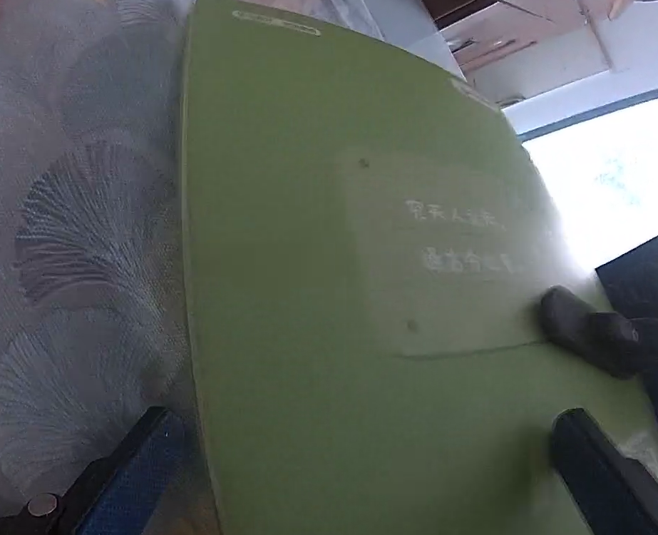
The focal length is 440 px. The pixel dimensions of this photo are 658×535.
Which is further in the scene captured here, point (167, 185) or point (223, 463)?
point (167, 185)

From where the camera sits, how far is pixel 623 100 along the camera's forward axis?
1250 mm

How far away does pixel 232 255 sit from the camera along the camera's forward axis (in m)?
0.112

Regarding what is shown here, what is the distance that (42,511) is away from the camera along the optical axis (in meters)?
0.064

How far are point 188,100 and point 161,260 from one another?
2.10 inches

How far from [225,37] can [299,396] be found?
13.9cm

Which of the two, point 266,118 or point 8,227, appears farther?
point 266,118

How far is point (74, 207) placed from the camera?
0.120m

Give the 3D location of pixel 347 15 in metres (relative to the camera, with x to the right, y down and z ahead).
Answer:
(0.010, -0.177, 0.271)

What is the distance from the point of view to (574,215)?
1596 mm

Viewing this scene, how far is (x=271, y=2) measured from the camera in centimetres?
21.1

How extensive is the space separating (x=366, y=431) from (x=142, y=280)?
84 millimetres

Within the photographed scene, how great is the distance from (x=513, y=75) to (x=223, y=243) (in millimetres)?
1579

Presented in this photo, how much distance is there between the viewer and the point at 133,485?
0.281 ft

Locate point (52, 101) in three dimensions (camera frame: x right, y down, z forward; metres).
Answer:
(-0.094, -0.056, 0.118)

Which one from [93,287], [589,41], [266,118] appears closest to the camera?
[93,287]

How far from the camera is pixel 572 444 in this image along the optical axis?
0.311 feet
